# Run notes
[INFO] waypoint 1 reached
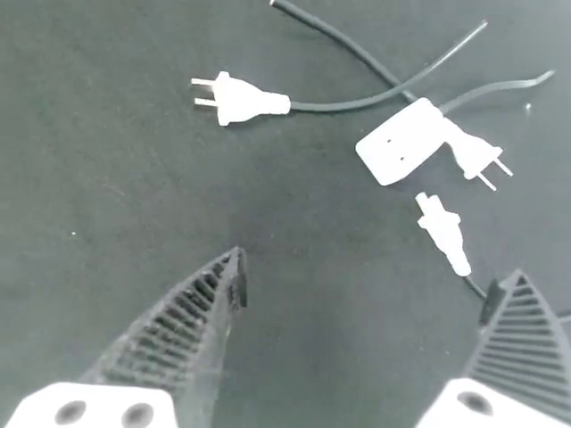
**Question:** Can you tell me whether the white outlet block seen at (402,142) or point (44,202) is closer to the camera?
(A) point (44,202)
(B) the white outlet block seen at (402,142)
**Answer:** A

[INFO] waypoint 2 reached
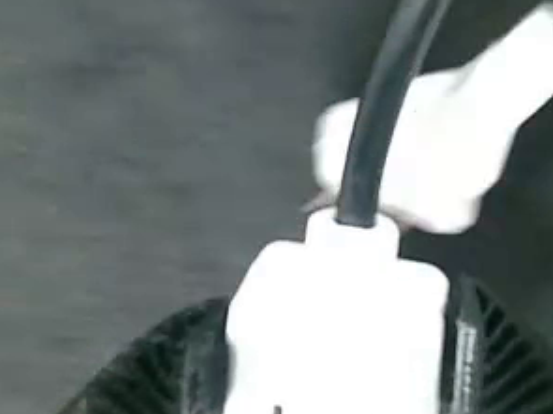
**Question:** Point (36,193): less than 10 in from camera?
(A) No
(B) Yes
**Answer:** B

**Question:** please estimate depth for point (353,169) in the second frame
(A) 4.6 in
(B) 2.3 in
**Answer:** A

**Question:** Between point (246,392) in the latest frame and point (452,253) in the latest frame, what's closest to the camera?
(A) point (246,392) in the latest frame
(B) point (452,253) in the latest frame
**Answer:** A

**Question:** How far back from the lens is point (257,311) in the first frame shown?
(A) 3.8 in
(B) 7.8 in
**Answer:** B

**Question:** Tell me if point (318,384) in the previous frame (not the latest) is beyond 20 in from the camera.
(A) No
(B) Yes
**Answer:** A

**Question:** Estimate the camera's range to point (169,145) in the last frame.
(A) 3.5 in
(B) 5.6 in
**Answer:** B

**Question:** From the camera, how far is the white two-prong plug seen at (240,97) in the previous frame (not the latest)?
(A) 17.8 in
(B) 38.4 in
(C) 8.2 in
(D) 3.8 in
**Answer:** C

